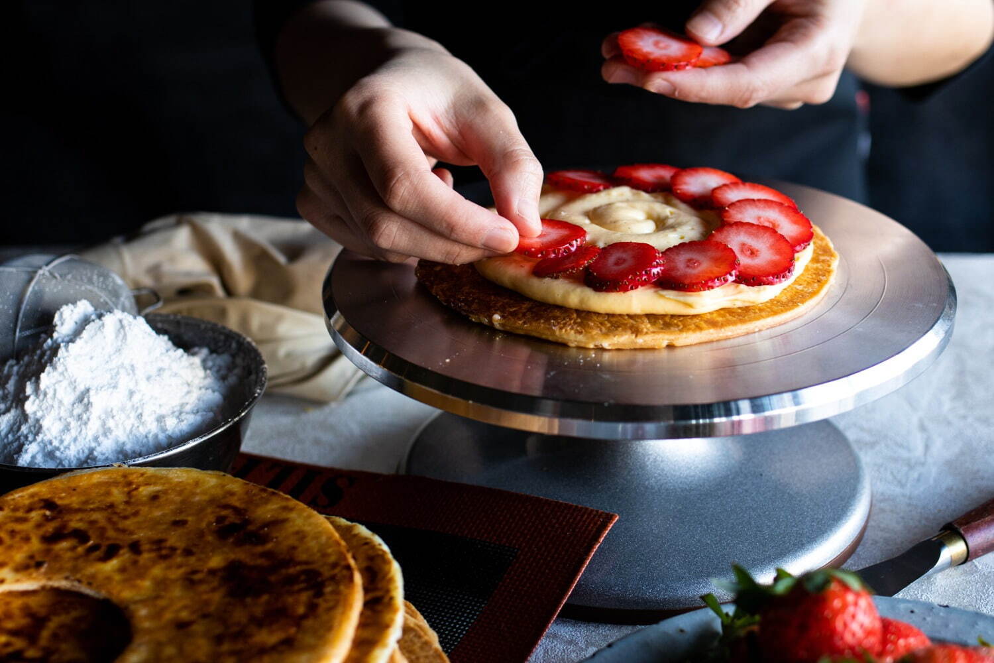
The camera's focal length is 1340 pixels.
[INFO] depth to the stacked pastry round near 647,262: 62 centimetres
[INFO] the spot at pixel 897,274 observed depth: 65 centimetres
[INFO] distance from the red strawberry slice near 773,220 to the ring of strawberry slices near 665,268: 8 centimetres
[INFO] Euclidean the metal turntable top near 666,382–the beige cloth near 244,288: 38 centimetres
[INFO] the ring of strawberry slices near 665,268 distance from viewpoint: 62 centimetres
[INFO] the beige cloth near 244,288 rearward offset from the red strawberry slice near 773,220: 20 centimetres
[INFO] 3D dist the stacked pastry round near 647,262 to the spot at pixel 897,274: 13 centimetres
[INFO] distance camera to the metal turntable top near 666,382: 57 centimetres
